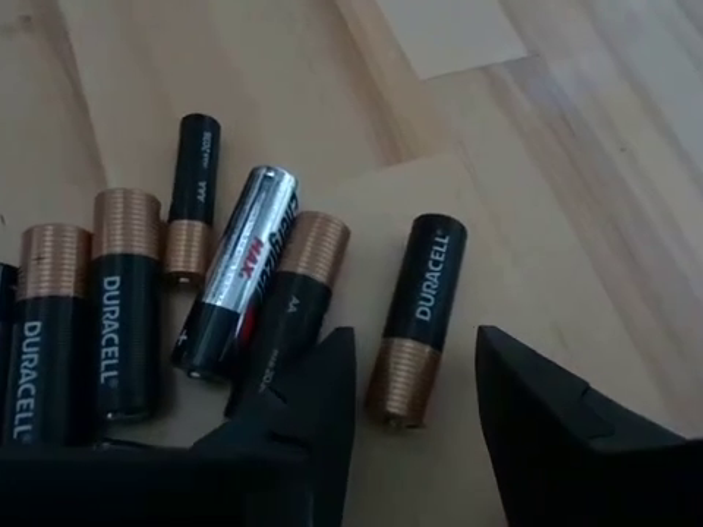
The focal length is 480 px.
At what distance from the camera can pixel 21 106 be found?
0.408 feet

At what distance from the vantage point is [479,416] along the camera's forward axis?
102 mm

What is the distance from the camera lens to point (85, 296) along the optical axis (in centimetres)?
10.0

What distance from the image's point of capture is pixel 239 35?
0.142 metres

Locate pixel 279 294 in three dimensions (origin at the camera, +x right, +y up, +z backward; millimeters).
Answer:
(-16, -7, -104)

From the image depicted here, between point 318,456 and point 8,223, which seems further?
point 8,223

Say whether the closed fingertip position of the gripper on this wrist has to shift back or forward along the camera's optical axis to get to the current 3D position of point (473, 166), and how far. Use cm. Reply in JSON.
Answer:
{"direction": "forward", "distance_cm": 2.5}

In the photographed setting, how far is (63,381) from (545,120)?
14.1 cm

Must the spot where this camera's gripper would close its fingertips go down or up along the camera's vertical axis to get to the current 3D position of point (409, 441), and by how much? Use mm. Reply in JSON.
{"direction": "down", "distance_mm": 20}

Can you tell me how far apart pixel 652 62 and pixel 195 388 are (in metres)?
0.175

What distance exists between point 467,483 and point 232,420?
0.202 ft

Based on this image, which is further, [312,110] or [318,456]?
[312,110]

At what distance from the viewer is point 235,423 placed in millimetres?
65

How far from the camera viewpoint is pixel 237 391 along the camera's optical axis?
98mm

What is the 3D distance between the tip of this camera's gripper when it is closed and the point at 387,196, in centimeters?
4.1

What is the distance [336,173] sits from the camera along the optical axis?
12.8 cm

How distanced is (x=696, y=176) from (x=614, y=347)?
66 millimetres

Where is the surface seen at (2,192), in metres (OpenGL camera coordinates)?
(-0.084, 0.017, -0.115)

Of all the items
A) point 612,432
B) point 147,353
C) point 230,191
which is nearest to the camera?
point 612,432

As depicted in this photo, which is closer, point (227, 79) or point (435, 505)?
point (435, 505)

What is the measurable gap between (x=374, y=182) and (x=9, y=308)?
0.286 feet

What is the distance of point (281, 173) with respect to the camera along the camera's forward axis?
113mm

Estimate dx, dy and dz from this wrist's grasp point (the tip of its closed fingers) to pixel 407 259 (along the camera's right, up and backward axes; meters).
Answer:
(0.001, 0.020, -0.003)

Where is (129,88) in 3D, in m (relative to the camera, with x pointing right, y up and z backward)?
(-0.060, 0.048, -0.130)

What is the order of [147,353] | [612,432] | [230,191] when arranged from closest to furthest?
[612,432] < [147,353] < [230,191]

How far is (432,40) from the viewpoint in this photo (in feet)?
0.493

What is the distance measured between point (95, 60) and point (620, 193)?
153mm
